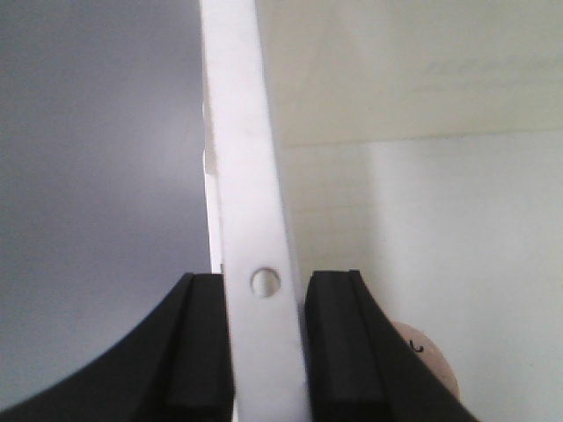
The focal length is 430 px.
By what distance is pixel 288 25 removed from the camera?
7.87 inches

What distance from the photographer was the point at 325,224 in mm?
332

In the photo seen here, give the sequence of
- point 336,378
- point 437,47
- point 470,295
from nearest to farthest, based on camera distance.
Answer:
point 336,378
point 437,47
point 470,295

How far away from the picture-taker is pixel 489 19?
22.4 centimetres

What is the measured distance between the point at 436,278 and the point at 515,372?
0.275 feet

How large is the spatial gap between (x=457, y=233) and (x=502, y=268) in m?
0.04

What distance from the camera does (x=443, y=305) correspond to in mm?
323

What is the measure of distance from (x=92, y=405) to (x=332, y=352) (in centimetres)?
4.0

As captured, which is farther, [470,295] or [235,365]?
[470,295]

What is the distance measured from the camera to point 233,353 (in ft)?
0.27

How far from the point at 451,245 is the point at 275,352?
0.29 metres

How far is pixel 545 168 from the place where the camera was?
364 millimetres

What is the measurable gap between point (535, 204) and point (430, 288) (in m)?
0.12

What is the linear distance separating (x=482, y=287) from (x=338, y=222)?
11.9 centimetres

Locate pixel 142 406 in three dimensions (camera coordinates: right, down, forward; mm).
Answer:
(-19, 31, 63)

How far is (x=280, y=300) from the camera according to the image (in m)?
0.09

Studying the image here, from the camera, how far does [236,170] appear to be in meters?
0.10

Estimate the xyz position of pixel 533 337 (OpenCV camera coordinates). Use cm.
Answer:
(19.4, 10.8, 32.3)

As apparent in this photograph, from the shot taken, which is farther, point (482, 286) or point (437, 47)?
point (482, 286)

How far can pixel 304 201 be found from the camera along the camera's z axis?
336 mm

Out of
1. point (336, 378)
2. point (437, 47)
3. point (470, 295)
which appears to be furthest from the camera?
point (470, 295)

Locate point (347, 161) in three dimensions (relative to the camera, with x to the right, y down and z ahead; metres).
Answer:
(0.061, -0.024, 0.348)

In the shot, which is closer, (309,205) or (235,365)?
(235,365)
